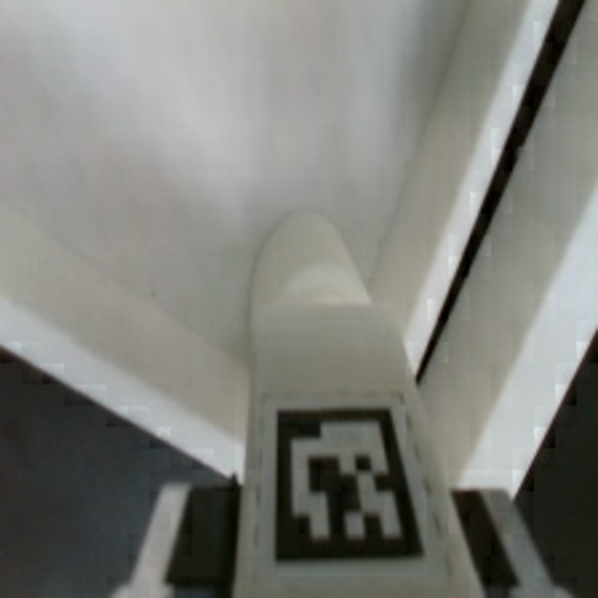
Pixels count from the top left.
**Question:** Depth estimate for the spot at (404, 52), please. Tell me briefly.
**Answer:** Looks like 12.5 cm.

**Question:** Could you figure out which of the spot at (68, 164) and the spot at (404, 164) is farther away? Answer in a sentence.
**Answer:** The spot at (404, 164) is more distant.

**Question:** How far back from the lens is the spot at (521, 300)? Answer in a sentence.
**Answer:** Its depth is about 12.6 cm.

**Question:** Depth to the spot at (361, 262), please. Answer in a sentence.
**Answer:** Its depth is about 13.8 cm.

